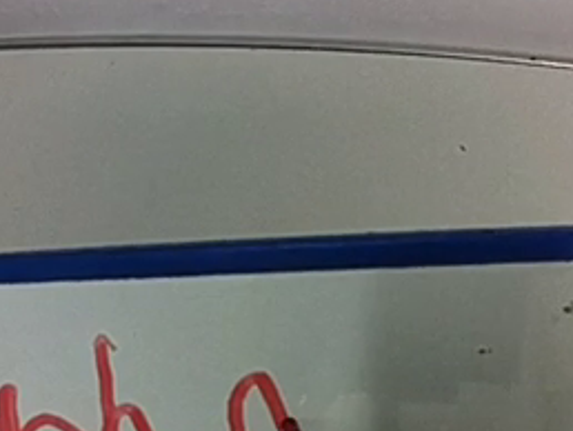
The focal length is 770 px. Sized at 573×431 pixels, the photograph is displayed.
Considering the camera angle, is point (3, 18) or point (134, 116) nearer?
point (134, 116)

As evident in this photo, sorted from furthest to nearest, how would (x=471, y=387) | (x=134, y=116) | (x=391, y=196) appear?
(x=134, y=116) > (x=391, y=196) > (x=471, y=387)

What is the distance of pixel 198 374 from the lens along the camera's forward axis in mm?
142

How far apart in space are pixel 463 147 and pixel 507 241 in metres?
0.334

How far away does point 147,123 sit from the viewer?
0.519 m

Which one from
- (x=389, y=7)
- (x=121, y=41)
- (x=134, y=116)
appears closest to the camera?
(x=134, y=116)

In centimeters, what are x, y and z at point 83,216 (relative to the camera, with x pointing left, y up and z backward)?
(12.5, 0.0, -45.9)

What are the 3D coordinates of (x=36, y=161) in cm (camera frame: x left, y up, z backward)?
(17.2, 3.9, -50.9)

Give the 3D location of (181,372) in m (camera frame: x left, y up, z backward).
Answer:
(0.020, -0.030, -0.143)

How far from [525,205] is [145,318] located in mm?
315

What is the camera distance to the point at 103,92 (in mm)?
560

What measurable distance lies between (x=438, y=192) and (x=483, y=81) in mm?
115

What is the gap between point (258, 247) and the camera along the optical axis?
5.34 inches

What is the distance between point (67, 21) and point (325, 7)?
0.243 metres

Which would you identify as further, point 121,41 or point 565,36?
point 121,41

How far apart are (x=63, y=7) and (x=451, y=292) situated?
0.605 meters

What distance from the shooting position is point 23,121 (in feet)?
1.811

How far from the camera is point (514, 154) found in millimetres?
443

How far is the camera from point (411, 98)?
494mm

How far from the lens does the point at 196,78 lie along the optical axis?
1.805ft

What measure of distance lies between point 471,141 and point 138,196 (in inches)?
8.11

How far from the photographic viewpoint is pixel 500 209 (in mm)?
411

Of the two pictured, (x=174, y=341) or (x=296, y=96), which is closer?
(x=174, y=341)
